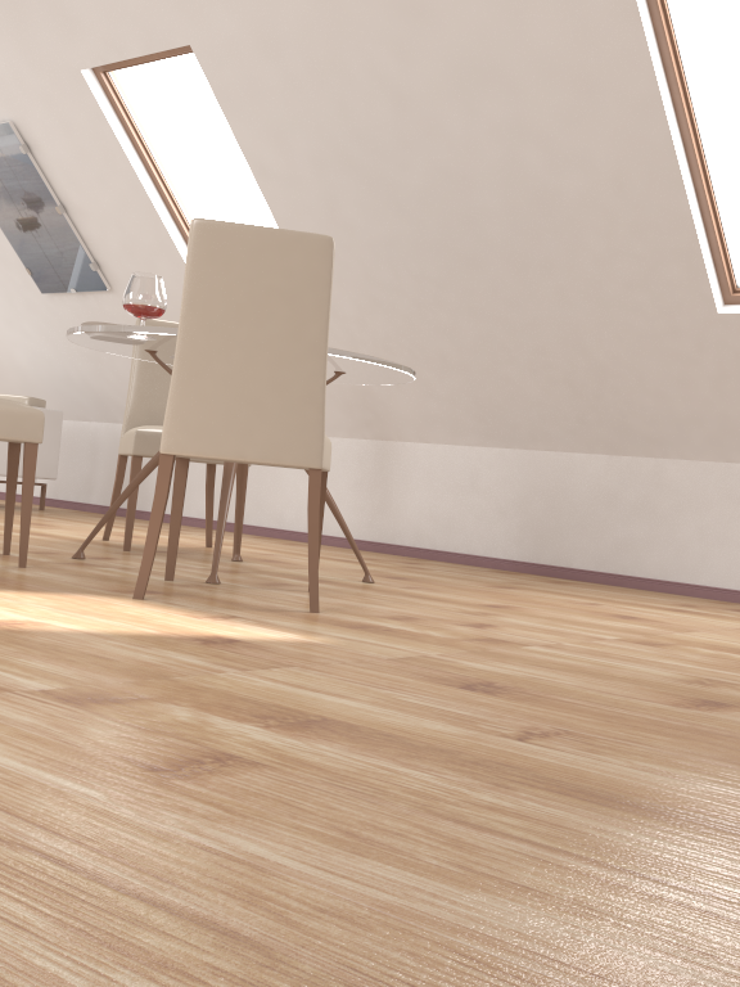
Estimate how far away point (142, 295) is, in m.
3.58
